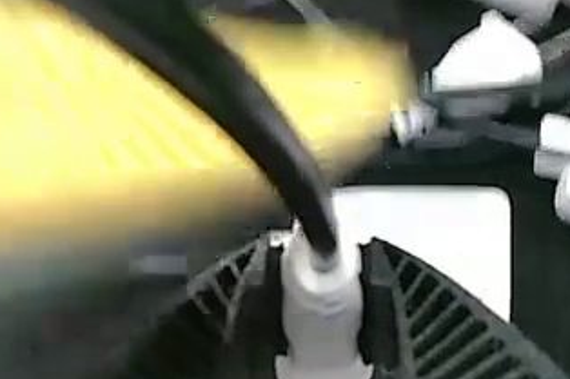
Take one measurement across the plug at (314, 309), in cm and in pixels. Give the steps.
Actual span ≈ 1.2 cm
Edge pixels: (281, 308), (363, 312)
Apparent span = √((363 − 281)² + (312 − 308)²) = 82 px
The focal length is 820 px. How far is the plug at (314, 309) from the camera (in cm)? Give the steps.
Distance from the camera = focal length × actual span / apparent span = 820 × 1.2 / 82 = 12.0 cm
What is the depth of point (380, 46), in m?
0.224
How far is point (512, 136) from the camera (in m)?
0.199
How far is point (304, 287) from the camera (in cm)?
11.7
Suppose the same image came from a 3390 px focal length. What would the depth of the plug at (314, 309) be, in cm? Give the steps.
Distance from the camera = focal length × actual span / apparent span = 3390 × 1.2 / 82 = 49.6 cm
